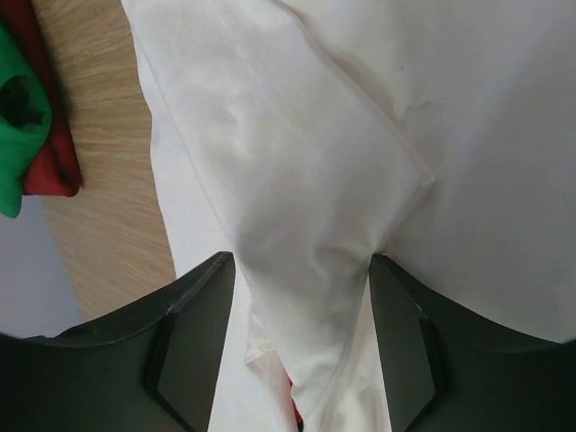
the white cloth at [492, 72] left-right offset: Right: 5.3 centimeters
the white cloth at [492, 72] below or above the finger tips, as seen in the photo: Above
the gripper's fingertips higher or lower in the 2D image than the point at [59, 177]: Lower
